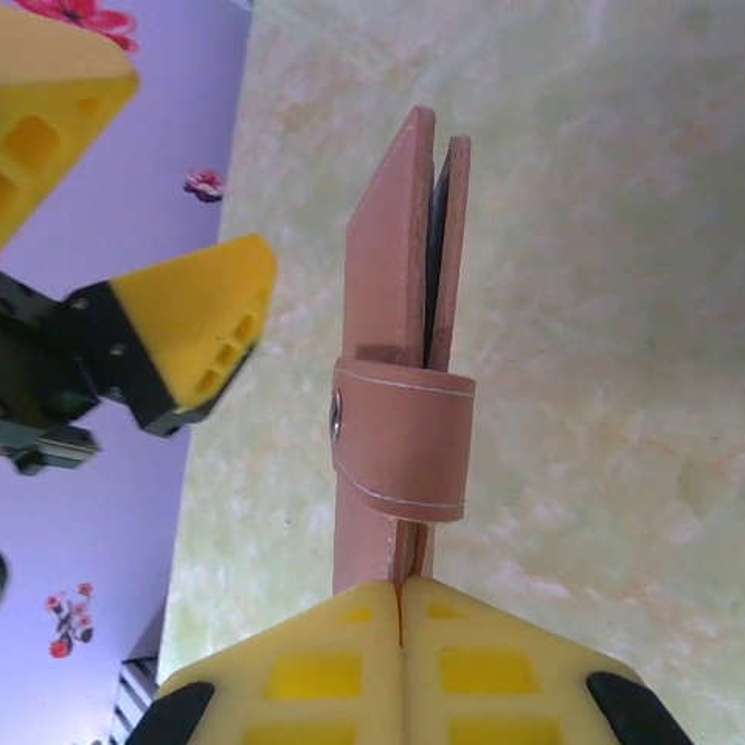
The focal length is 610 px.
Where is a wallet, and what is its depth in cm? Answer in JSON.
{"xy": [402, 410], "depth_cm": 8.4}
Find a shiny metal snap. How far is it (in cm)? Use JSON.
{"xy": [337, 426], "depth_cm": 9.3}
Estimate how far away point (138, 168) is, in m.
0.606
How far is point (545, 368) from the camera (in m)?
0.268
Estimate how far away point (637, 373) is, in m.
0.235
